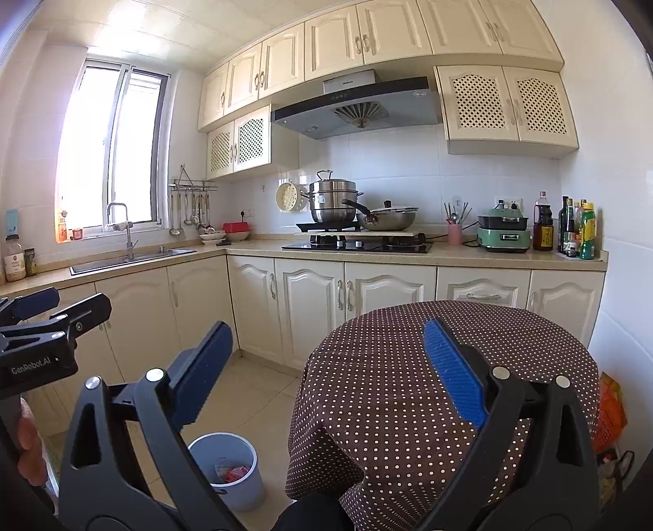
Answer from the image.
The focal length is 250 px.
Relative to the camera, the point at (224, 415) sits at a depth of 101 centimeters.
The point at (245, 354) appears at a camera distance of 159 centimeters.
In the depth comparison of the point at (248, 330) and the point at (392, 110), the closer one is the point at (392, 110).
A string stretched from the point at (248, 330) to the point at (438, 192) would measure 145 centimeters.
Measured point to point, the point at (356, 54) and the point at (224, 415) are 200 centimeters apart.
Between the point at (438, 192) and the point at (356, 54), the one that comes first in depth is the point at (356, 54).
